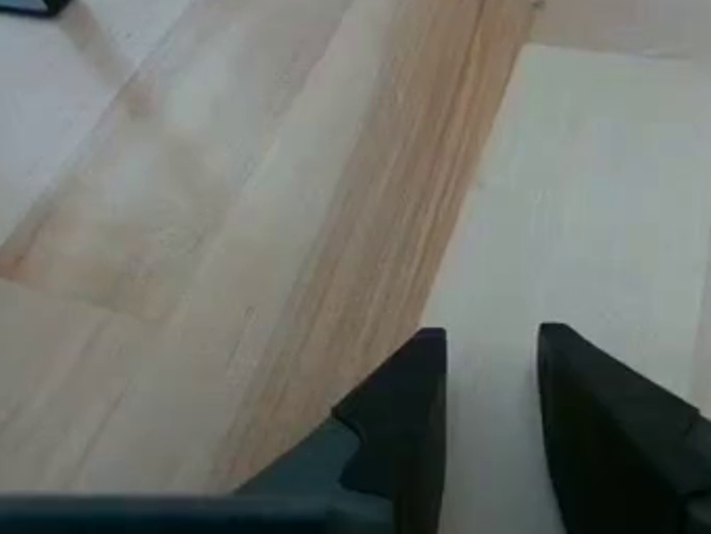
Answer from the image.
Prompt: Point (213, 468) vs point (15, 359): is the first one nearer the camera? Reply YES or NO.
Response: YES

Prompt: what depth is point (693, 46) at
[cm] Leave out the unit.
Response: 13.9

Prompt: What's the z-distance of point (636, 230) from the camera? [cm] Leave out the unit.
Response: 11.9

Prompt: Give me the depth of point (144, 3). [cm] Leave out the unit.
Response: 19.0

